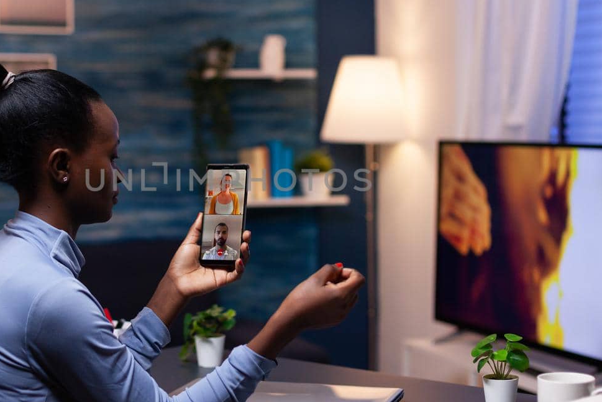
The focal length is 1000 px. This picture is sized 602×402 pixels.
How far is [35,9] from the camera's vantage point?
3.92m

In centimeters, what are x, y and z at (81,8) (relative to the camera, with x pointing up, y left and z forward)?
(78, 89, 399)

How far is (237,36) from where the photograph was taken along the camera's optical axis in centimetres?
424

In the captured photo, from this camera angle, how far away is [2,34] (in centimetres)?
389

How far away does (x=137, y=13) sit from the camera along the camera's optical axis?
4.07 metres

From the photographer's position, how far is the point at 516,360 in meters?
1.74

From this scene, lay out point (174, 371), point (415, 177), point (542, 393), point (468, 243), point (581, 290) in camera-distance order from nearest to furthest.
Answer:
point (542, 393), point (174, 371), point (581, 290), point (468, 243), point (415, 177)

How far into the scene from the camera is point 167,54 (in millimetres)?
4124

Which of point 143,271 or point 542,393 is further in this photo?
point 143,271

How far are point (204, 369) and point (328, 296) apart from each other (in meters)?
0.71

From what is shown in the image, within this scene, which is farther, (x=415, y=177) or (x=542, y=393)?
(x=415, y=177)

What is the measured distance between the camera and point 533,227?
3.07m

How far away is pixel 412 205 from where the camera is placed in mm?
4161

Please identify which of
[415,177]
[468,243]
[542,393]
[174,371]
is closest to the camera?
[542,393]

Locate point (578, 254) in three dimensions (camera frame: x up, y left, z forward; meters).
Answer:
(-0.15, -0.78, 2.88)

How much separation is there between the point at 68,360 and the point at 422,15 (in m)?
2.95

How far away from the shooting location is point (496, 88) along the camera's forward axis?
3.42 m

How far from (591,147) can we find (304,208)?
1.75 m

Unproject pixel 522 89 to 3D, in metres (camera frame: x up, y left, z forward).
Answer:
(0.37, -0.72, 3.34)

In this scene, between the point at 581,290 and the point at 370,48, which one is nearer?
the point at 581,290

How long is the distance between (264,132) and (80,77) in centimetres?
82

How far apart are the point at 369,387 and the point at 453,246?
1.65m

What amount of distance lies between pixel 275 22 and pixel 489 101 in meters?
1.22
